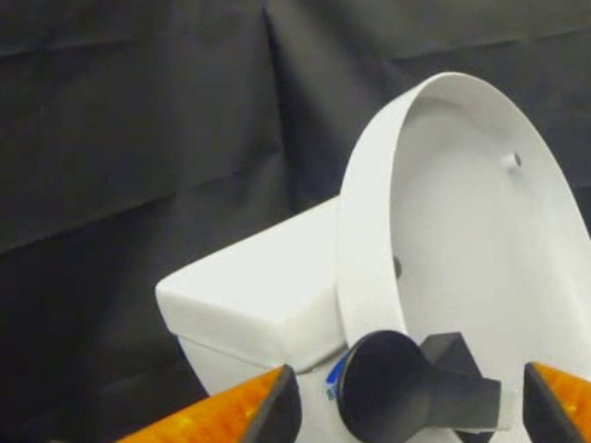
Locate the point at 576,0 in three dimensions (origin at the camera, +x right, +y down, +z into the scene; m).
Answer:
(0.571, -0.543, 0.750)

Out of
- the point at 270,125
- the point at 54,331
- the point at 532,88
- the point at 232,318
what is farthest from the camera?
the point at 270,125

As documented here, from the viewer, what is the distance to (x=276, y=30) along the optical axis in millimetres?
1044

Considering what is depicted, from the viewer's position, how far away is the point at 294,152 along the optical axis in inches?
43.17

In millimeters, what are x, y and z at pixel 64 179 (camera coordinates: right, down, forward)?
(-434, -75, 786)

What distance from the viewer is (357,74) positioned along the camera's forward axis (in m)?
1.02

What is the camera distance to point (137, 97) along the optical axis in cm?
87.1

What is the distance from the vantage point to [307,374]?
19.8cm

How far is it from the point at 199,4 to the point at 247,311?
97.0 centimetres

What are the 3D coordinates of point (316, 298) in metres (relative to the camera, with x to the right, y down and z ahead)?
(0.008, 0.039, 0.204)

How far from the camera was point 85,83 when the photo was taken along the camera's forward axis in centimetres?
80.4

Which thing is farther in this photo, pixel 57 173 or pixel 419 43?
pixel 419 43

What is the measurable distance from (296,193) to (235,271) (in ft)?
2.90

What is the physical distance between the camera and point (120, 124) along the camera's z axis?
855 mm

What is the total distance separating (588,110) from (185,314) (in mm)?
934

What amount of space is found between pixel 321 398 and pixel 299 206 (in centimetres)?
93.8

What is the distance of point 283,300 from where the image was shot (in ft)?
0.65

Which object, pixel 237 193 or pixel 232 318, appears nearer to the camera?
pixel 232 318

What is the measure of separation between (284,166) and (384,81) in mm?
326

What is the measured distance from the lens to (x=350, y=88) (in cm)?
102.3

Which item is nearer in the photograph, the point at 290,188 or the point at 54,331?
the point at 54,331

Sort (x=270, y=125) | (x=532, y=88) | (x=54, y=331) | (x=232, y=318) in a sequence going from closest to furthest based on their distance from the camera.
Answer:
(x=232, y=318)
(x=54, y=331)
(x=532, y=88)
(x=270, y=125)

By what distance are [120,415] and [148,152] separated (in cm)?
59.8
